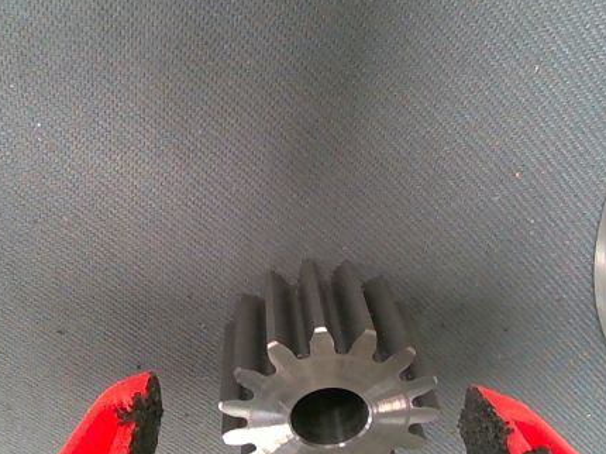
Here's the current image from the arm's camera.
What's the distance from my viewpoint to the gear near (x=326, y=374)? [centimetres] Format: JSON
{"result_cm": 9.6}

Please tell me the depth of the spot at pixel (x=113, y=367) as seen from the camera. [centimetres] Format: JSON
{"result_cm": 12.2}

Estimate depth: the spot at pixel (x=416, y=27). [centimetres] Format: JSON
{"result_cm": 9.8}

Please give distance of the spot at pixel (x=240, y=82) from the gear near (x=326, y=374). [centimetres] Format: JSON
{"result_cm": 5.4}

How much deeper does the spot at pixel (x=213, y=403) sit in the image than the spot at pixel (x=200, y=216)? [centimetres] Format: JSON
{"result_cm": 2.1}

Need depth of the spot at pixel (x=546, y=68) from the camera. [centimetres] Format: JSON
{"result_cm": 10.3}

How far back from the lens is the spot at pixel (x=240, y=82)? [centimetres] Format: JSON
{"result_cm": 9.9}

The spot at pixel (x=413, y=188) — depth? [centimetres] Format: JSON
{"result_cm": 11.0}

